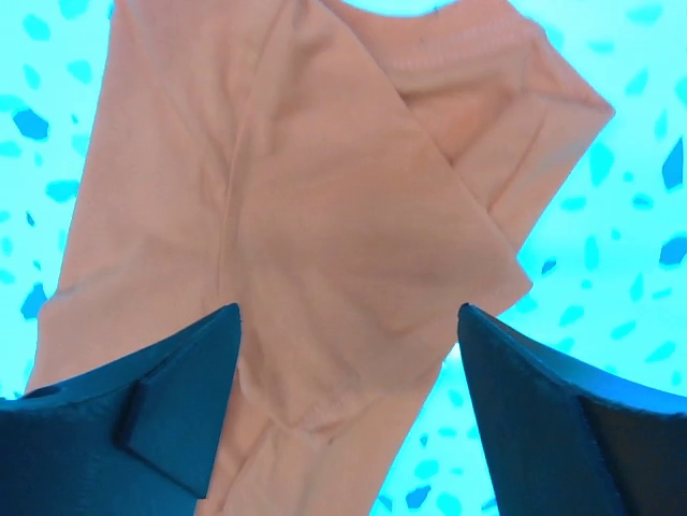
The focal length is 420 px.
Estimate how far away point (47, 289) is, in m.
0.24
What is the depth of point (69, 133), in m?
0.23
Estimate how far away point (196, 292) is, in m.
0.24
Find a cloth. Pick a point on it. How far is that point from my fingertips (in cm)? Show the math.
Where the fingertips would meet: pixel (348, 315), depth ≈ 14.9 cm
Cloth: pixel (341, 171), depth ≈ 22.6 cm
Forward = object depth - fingertip depth = 22.6 - 14.9 = 7.7 cm
Right of the fingertips ≈ -0.4 cm
Down from the fingertips ≈ -6.8 cm
Distance = sqrt(forward^2 + right^2 + down^2) = sqrt(7.7^2 + (-0.4)^2 + (-6.8)^2) = 10.3 cm
